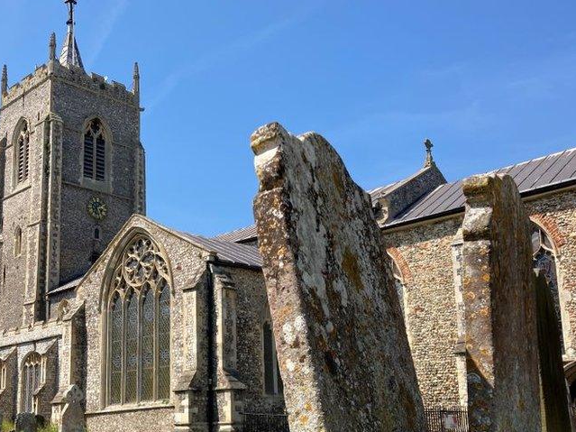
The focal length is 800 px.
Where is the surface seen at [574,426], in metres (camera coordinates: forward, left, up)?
(9.74, -3.40, -2.50)

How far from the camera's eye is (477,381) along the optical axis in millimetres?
5354

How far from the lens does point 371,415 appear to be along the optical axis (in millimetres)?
4414

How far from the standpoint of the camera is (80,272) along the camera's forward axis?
131ft

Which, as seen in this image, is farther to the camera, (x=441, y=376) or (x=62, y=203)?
(x=62, y=203)

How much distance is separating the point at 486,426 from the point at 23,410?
2967cm

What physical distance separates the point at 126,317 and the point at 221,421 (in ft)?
18.7

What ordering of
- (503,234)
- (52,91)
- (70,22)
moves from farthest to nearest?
(70,22)
(52,91)
(503,234)

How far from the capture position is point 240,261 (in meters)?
23.1

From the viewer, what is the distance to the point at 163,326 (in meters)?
23.6

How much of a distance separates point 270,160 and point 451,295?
18.9 meters

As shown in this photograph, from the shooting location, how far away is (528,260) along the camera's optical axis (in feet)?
23.5

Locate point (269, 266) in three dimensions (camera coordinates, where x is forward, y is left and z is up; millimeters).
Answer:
(4256, 102, -270)

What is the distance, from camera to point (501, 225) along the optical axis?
619cm

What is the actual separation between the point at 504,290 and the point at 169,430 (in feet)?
57.9

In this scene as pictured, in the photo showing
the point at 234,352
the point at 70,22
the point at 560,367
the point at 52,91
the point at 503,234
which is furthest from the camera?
the point at 70,22

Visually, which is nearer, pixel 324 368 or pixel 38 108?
pixel 324 368

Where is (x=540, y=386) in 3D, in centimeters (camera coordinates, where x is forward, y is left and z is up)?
(707, -218, -148)

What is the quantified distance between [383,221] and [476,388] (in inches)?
773

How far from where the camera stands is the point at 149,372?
2370 cm

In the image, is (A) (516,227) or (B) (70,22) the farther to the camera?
(B) (70,22)

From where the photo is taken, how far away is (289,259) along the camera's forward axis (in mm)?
4198

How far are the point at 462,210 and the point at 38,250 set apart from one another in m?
23.8
